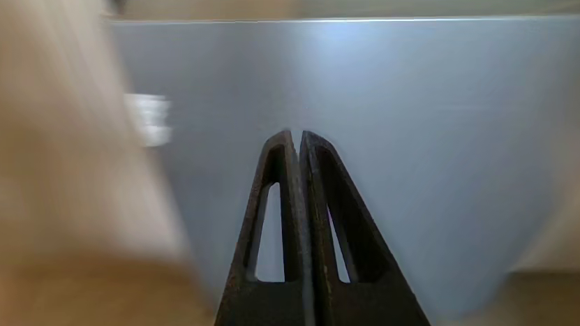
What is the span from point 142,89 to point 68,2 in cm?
14.0

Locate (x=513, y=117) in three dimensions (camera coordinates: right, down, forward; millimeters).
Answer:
(267, -55, 563)

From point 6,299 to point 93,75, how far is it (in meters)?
0.752

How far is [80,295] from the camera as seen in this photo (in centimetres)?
106.6

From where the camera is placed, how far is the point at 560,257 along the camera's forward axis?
971mm

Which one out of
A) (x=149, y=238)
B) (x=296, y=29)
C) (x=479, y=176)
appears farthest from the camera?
(x=149, y=238)

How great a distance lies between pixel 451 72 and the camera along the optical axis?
0.509 metres

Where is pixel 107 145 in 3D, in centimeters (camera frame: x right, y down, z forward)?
(-29.9, -2.9, 72.1)

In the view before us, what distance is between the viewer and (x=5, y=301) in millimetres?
1046

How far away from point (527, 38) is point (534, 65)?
4.0 cm

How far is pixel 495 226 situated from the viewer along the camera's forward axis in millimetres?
744

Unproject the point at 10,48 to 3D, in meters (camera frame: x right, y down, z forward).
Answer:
(-0.373, -0.153, 0.577)

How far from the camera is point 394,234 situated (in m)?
0.758

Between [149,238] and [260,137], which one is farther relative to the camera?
[149,238]

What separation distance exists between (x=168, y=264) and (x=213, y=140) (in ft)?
1.772

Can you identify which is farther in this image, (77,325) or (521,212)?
(77,325)

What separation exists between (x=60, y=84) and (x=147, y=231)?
0.392 m

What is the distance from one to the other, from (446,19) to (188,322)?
0.863m

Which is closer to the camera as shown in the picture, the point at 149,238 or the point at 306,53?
the point at 306,53

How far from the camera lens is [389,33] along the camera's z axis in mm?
471

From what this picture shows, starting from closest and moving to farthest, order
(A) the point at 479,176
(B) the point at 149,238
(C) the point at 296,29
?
(C) the point at 296,29, (A) the point at 479,176, (B) the point at 149,238

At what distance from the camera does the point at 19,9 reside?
53.2cm

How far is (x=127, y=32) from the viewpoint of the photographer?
18.41 inches
